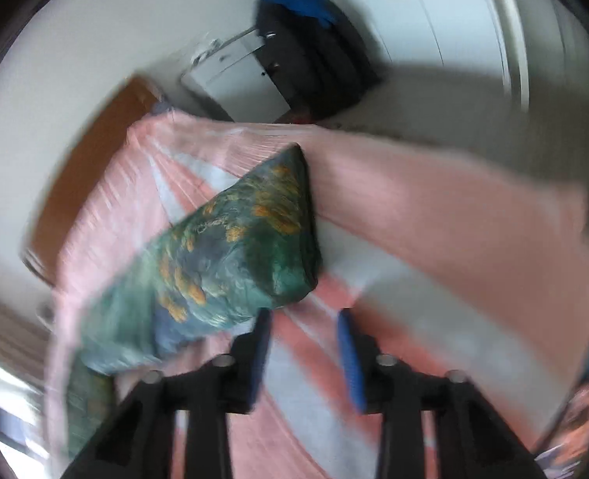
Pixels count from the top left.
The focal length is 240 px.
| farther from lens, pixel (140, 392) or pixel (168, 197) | Pixel (168, 197) |
